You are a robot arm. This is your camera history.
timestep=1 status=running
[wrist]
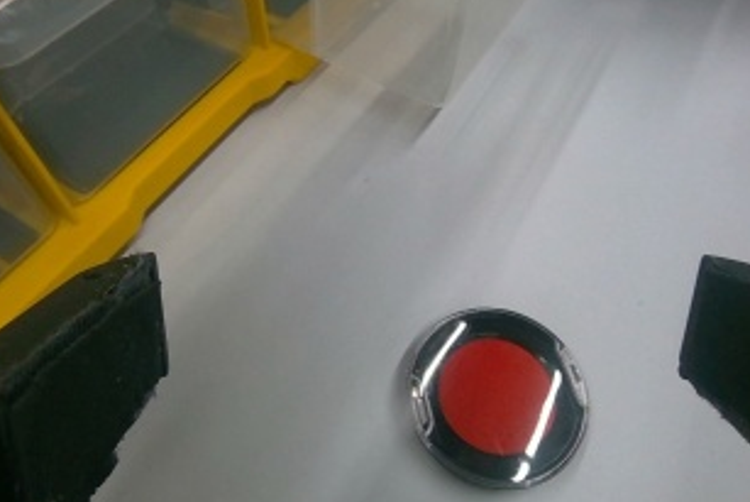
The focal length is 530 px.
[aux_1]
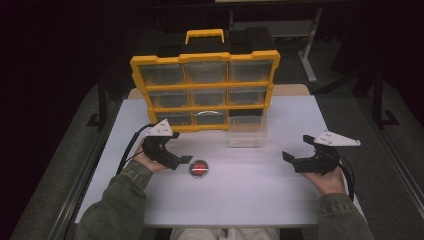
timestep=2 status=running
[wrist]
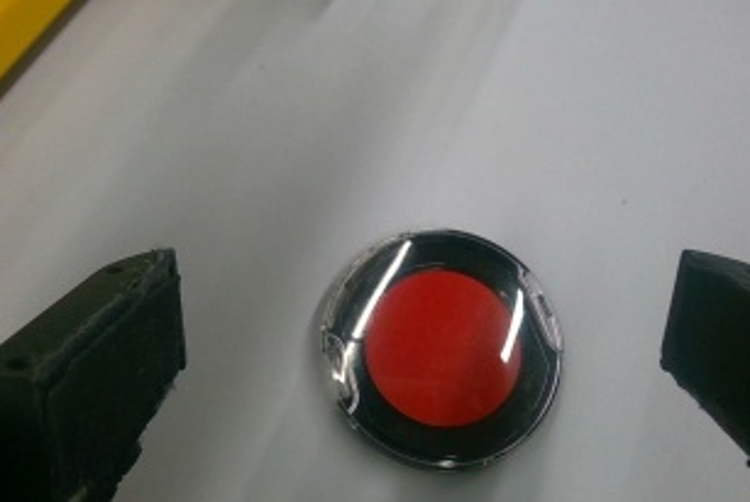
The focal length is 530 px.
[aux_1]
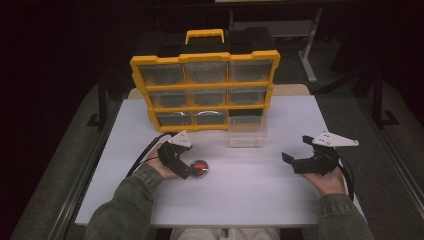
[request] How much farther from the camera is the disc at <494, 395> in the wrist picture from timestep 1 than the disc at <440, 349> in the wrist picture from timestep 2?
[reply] 1.8 inches.
